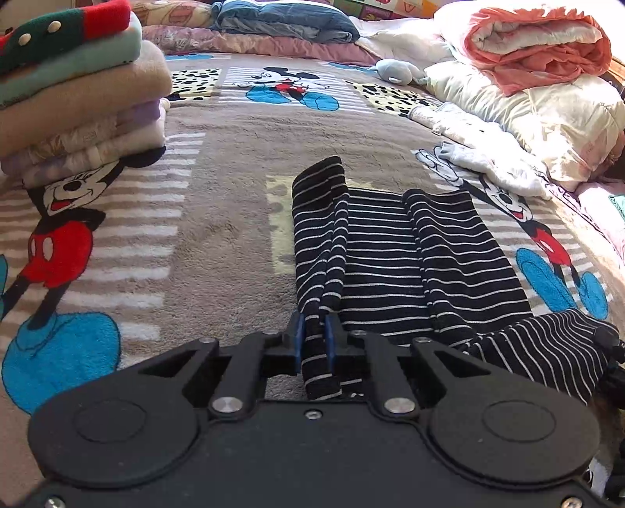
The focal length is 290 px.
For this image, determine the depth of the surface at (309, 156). 344 mm
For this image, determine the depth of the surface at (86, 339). 142 mm
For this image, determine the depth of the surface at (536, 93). 514 mm
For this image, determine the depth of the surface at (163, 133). 304 mm
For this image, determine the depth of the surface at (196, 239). 220 mm
